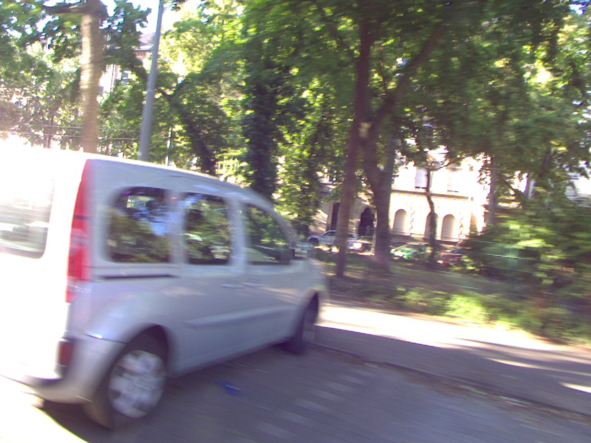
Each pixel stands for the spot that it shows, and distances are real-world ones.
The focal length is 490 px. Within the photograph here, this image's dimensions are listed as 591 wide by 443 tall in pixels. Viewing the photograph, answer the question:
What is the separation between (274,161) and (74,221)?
1395cm

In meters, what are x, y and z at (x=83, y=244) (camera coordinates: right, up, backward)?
(-1.23, -0.13, -2.74)

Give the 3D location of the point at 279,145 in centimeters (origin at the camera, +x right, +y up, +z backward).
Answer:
(-56, 235, -1596)

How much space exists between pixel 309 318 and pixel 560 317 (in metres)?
5.04

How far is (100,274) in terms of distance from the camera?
2859 millimetres

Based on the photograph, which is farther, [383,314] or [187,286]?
[383,314]

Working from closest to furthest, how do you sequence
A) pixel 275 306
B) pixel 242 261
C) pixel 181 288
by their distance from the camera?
pixel 181 288, pixel 242 261, pixel 275 306

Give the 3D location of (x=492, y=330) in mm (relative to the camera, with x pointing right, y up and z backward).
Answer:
(3164, -1699, -8274)

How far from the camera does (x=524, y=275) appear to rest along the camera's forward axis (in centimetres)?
931

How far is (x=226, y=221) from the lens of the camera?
419cm

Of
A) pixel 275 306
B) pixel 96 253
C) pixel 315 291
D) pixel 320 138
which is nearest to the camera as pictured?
pixel 96 253

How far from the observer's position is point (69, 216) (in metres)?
2.79

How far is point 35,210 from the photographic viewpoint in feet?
13.5

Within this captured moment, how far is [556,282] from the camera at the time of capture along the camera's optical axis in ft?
30.3

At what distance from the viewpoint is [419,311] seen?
9.00 m

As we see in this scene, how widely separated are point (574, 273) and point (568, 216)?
0.99 metres

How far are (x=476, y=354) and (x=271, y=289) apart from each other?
3.21 meters

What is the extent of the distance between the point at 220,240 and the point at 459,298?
6037 millimetres

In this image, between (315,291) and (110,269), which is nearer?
(110,269)

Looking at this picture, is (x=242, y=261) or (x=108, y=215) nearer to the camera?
(x=108, y=215)

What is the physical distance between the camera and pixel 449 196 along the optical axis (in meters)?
42.0

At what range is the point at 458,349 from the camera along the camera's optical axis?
653 centimetres

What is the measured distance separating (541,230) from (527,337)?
1.84 metres
